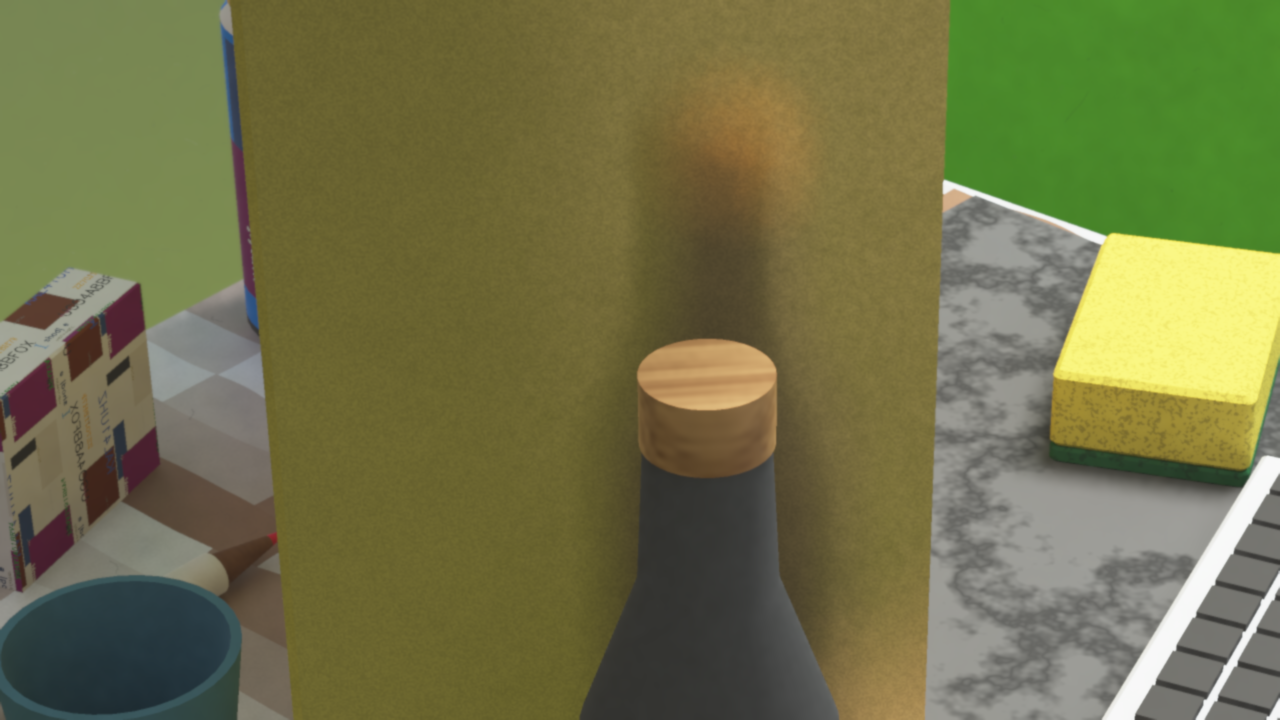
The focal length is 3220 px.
In this image, the depth of the sponge near <1169, 361> is roughly 107.4 cm.
From where the picture was taken, the surface at <1279, 492> is about 103.8 cm away.
The surface at <1180, 230> is at a depth of 151.2 cm.
Of the surface at <1163, 452> and the surface at <374, 500>, the one in front from the camera's view is the surface at <374, 500>.
